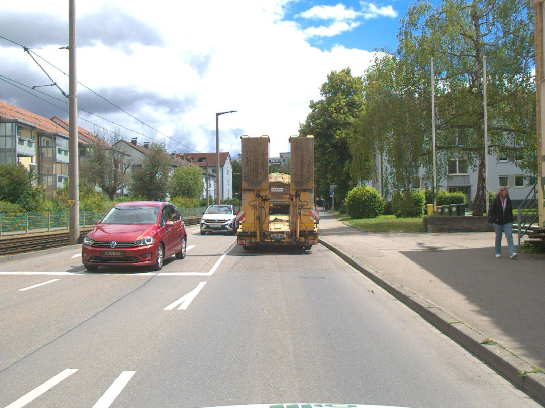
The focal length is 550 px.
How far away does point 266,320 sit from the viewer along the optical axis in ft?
24.6

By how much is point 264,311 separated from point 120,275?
5.36 m

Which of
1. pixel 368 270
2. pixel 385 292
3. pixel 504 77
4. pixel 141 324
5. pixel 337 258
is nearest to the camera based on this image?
pixel 141 324

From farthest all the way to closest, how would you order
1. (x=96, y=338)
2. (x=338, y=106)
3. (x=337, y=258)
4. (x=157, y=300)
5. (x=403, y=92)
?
(x=338, y=106), (x=403, y=92), (x=337, y=258), (x=157, y=300), (x=96, y=338)

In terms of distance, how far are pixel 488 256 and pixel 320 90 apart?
54.4 meters

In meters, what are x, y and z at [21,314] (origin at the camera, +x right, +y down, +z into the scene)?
(-3.66, 1.53, 8.10)

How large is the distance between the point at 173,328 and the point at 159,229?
666 cm

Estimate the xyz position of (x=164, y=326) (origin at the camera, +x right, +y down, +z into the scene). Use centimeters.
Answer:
(-139, 151, 713)

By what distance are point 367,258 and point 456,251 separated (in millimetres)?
3078

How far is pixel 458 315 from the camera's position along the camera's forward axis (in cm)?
729

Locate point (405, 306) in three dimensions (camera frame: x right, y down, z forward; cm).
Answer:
(215, 158, 884)

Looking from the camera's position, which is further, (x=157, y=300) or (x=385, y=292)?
(x=385, y=292)

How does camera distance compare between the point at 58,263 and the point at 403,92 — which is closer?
the point at 58,263

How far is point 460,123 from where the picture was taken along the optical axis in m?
30.2

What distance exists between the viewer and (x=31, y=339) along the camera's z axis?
6514 mm

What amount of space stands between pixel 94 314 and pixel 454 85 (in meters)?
25.9

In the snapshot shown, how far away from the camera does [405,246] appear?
60.3 feet

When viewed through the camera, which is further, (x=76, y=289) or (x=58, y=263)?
(x=58, y=263)

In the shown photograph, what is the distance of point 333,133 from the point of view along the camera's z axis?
206 ft

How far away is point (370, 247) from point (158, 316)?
37.3 ft

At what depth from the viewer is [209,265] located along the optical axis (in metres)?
14.5

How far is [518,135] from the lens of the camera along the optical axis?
2945 centimetres

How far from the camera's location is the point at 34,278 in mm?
12034
